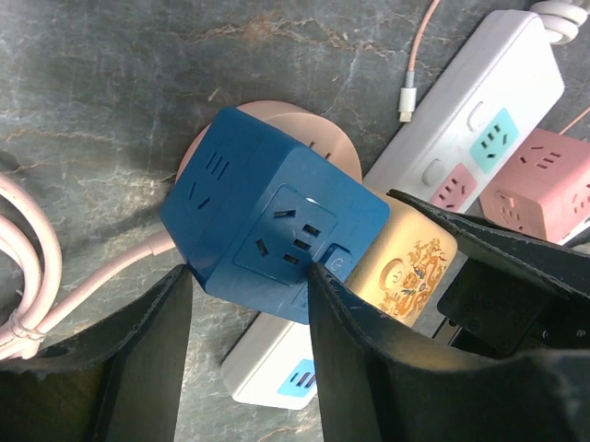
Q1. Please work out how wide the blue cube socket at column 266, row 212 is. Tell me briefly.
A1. About 7.5 cm, judging by the image.

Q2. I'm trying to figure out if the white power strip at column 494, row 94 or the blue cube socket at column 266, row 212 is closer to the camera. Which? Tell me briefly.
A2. The blue cube socket sits closer.

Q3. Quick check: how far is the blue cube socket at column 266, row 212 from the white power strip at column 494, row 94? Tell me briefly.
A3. Around 19.2 cm, point to point.

